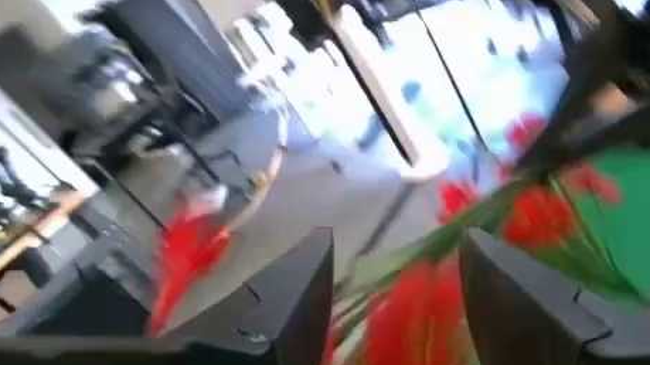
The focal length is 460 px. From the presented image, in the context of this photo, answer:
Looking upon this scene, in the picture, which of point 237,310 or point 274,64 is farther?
point 274,64

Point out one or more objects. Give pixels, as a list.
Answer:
- blurred red flower (418,327)

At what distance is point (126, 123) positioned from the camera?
2844 mm

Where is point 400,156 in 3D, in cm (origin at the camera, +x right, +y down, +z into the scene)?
(43.9, -15.2, 263.8)

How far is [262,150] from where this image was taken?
396.4 cm

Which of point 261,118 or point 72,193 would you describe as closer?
point 72,193

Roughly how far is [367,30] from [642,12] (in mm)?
2182

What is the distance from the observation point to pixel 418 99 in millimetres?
3071

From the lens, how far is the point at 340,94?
3.961 meters

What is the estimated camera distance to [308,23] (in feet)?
8.029

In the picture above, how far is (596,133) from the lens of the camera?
20.9 centimetres

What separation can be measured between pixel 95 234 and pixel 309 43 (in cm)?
166.1

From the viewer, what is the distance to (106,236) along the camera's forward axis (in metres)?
2.687

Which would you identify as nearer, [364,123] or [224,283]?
[224,283]

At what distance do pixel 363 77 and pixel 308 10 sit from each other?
51.8 centimetres

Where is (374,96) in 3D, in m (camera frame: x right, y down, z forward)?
(0.246, -0.420, 2.229)

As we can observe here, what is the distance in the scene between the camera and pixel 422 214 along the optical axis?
214.9cm

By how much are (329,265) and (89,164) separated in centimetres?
312.3
